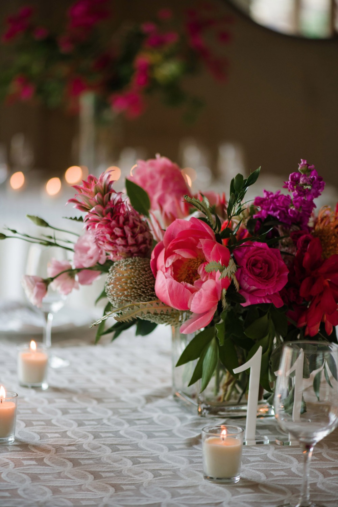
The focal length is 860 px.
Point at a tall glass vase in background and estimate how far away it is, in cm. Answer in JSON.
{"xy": [97, 134], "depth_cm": 316.2}
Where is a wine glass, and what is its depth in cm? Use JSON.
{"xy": [52, 294], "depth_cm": 134.3}
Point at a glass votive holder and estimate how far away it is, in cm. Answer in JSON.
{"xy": [222, 453], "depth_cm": 98.9}
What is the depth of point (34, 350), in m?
1.285
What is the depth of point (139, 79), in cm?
276.0
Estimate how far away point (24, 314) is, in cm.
164.5
